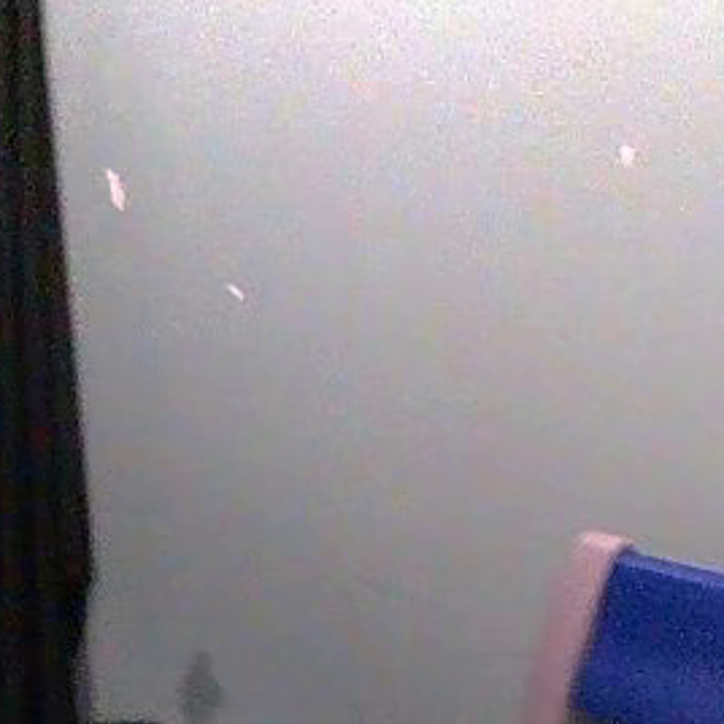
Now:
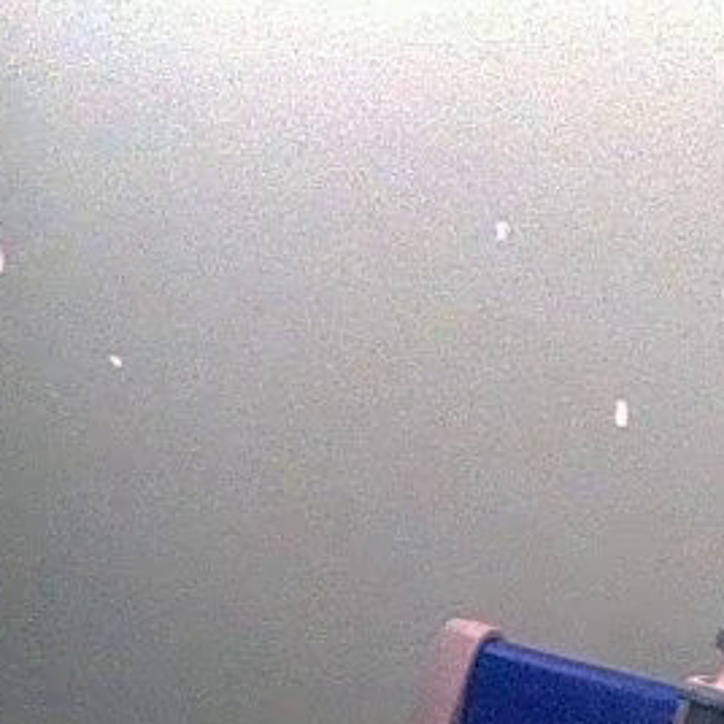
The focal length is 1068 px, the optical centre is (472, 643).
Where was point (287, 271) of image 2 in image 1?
[406, 199]
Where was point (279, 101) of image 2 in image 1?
[397, 29]
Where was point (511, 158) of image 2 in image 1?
[635, 81]
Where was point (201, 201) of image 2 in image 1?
[318, 131]
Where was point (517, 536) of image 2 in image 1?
[637, 455]
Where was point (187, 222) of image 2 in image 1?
[305, 153]
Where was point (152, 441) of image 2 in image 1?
[272, 369]
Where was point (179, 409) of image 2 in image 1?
[299, 337]
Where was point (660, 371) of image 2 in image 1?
out of view
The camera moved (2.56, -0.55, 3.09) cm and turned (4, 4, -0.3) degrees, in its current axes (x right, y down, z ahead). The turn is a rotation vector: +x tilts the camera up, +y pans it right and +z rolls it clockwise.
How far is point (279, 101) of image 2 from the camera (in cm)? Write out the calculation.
Same point in image 1: (397, 29)
Lens distortion: too large to triangulate
Estimated depth ≈ 61.9 cm
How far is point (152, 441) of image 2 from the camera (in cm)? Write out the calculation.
Same point in image 1: (272, 369)
Lens distortion: small
Corrected for the turn = (272, 369) rotated by (-4, -4, 0.3) degrees = (199, 442)
Disparity in x = 199 − 152 = 47 px
Pixels from centre = 199 − 472 = -273 px
Depth = (focal length × move right − pixels from centre × move ahead) / disparity = (1068 × 2.56 − (-273) × 3.09) / 47 = (2734.08 − (-843.57)) / 47 = 3577.65 / 47 = 76.1 cm
